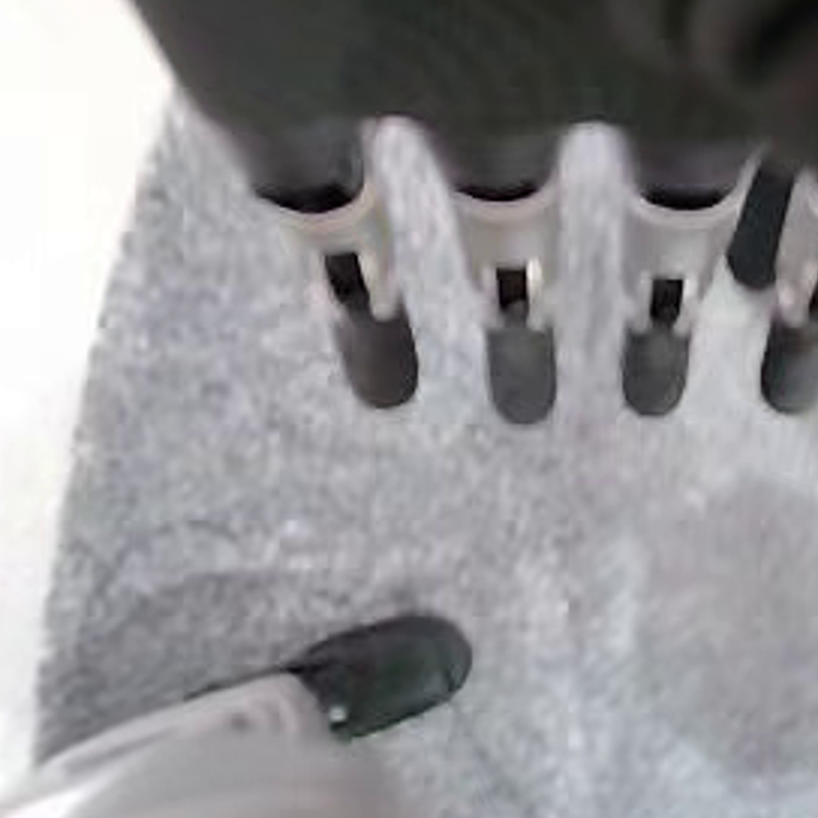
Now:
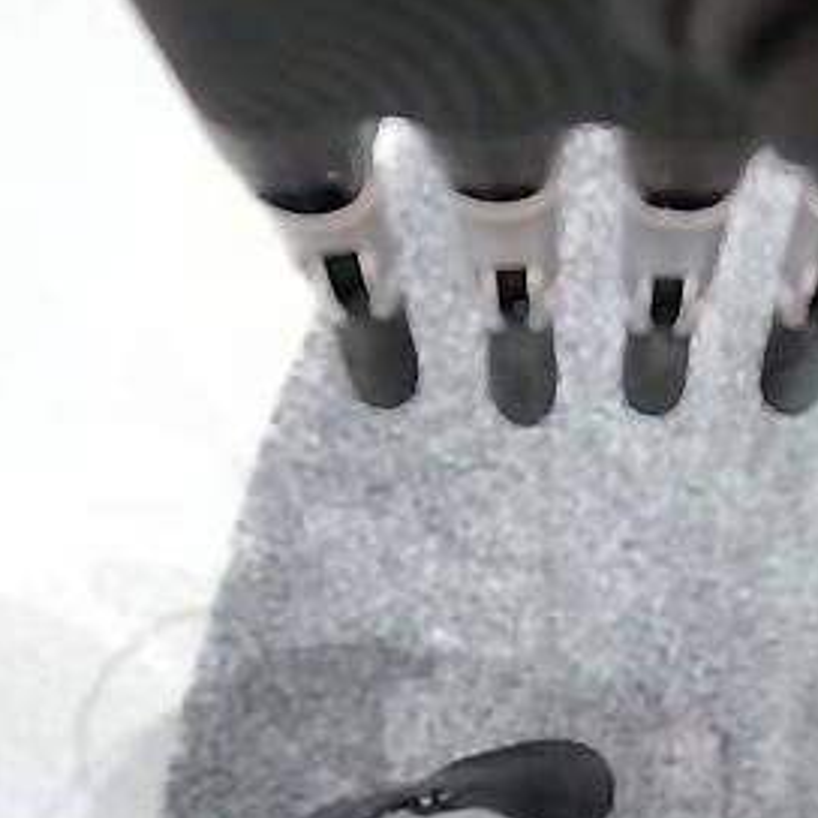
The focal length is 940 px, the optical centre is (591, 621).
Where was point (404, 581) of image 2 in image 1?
[250, 477]
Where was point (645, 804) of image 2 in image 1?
[503, 667]
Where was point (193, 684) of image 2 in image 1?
[50, 591]
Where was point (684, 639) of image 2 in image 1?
[531, 513]
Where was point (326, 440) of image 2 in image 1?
[154, 341]
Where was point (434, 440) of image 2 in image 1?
[265, 333]
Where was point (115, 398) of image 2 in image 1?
out of view
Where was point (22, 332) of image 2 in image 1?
out of view
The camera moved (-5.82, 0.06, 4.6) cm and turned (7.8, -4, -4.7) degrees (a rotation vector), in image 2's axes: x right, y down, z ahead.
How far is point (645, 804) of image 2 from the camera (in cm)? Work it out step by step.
Same point in image 1: (503, 667)
Lens distortion: small
Corrected for the turn = (503, 667) rotated by (-7.8, 4, 4.7) degrees = (559, 792)
Shift in x = 559 - 645 = -86 px
Pixels from centre = 559 - 591 = -32 px
Depth = (focal length * move right - pixels from centre * move ahead) / shift = (940 * (-5.82) - (-32) * 4.6) / (-86) = (-5470.8 - (-147.2)) / (-86) = -5323.6 / (-86) = 61.9 cm
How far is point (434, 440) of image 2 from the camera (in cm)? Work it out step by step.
Same point in image 1: (265, 333)
Lens distortion: small
Corrected for the turn = (265, 333) rotated by (-7.8, 4, 4.7) degrees = (364, 451)
Shift in x = 364 - 434 = -70 px
Pixels from centre = 364 - 591 = -227 px
Depth = (focal length * move right - pixels from centre * move ahead) / shift = (940 * (-5.82) - (-227) * 4.6) / (-70) = (-5470.8 - (-1044.2)) / (-70) = -4426.6 / (-70) = 63.2 cm
